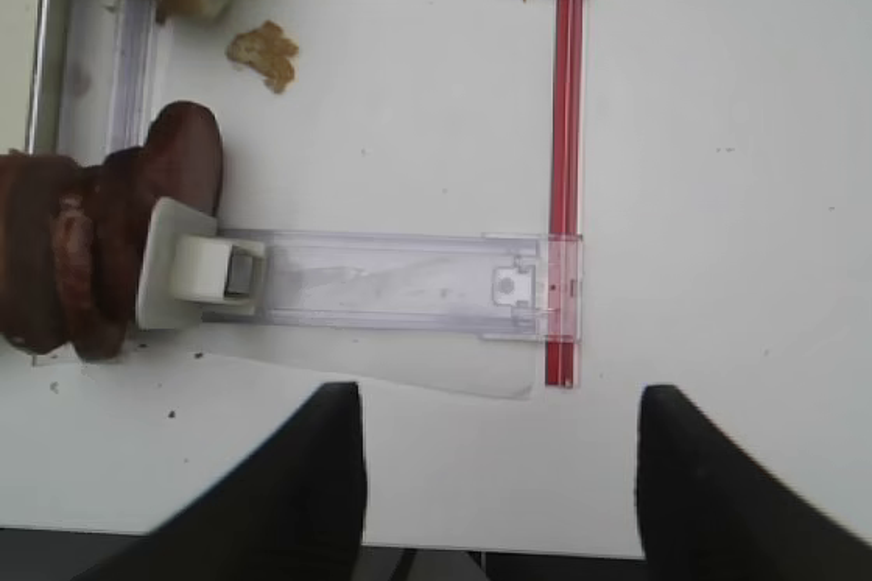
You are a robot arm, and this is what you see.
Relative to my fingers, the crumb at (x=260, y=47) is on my left.
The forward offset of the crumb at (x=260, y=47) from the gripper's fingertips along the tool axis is 0.194 m.
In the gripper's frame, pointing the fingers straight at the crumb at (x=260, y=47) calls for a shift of 0.089 m to the left and 0.034 m up.
